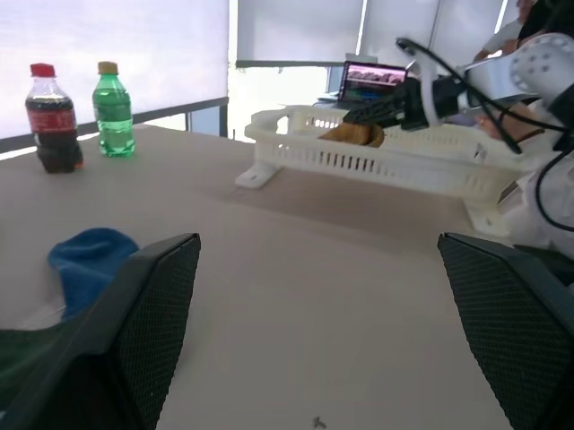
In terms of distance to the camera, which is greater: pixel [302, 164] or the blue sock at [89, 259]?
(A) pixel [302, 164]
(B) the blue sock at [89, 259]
A
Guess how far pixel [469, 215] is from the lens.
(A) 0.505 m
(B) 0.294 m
A
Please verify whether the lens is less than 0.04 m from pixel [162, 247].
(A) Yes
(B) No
B
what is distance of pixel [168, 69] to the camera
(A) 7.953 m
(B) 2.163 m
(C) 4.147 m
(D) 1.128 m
D
